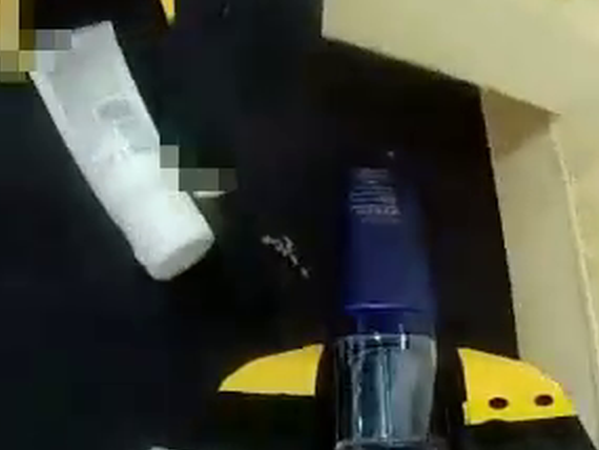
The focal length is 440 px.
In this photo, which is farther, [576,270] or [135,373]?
[576,270]

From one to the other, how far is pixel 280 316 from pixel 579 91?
0.187 metres

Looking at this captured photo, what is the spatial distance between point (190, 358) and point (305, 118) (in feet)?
0.409

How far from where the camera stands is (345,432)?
0.320 feet

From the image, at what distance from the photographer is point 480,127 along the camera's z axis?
0.904 ft

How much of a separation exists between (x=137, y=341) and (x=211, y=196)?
66 mm

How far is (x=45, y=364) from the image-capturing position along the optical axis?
0.437ft

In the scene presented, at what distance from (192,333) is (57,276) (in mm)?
54

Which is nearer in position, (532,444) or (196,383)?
(532,444)

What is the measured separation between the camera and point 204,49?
200 millimetres

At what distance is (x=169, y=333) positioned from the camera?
0.158 metres

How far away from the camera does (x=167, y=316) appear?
159 mm

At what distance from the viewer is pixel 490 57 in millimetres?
174

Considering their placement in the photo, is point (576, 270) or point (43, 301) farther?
point (576, 270)

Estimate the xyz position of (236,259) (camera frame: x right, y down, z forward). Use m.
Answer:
(-0.026, 0.014, 0.178)

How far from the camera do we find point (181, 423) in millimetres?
148

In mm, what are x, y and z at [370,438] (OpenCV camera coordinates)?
(14, 50, 95)
